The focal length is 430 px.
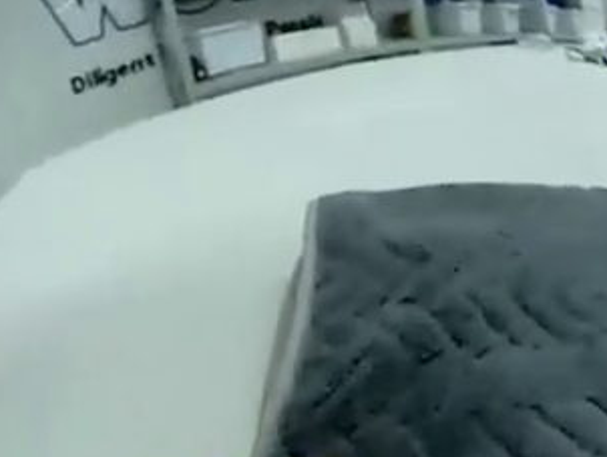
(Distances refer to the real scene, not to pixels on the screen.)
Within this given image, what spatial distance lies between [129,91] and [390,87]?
2137 mm

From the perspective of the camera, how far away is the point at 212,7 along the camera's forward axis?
245.7cm

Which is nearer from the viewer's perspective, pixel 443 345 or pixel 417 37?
pixel 443 345

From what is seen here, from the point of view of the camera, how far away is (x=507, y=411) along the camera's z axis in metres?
0.112

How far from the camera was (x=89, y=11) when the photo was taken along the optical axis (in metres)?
2.113

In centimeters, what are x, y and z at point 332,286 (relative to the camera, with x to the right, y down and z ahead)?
(1.2, 2.4, 17.4)

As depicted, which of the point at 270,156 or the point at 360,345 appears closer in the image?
the point at 360,345

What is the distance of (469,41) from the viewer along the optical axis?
270.1 cm

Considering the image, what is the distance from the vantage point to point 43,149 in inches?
87.04

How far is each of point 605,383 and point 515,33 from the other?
12.053 ft

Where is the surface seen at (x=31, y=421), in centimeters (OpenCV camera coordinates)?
(-13.2, 9.1, 16.1)

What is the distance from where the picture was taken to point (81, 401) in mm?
171

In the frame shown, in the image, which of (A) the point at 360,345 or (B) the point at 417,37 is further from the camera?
(B) the point at 417,37

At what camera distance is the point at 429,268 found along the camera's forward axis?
174mm

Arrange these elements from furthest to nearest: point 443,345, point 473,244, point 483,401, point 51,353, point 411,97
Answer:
point 411,97 → point 51,353 → point 473,244 → point 443,345 → point 483,401

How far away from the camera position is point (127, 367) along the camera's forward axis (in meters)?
0.190

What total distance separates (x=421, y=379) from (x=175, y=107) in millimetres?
2696

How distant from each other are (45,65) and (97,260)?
2441 millimetres

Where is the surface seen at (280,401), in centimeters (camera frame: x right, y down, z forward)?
(-0.7, 5.6, 13.2)

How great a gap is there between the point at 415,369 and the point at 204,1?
9.235ft

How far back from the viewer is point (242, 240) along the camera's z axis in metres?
0.291

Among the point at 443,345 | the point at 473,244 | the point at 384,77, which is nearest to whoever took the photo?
the point at 443,345

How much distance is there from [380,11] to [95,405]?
331.2 centimetres
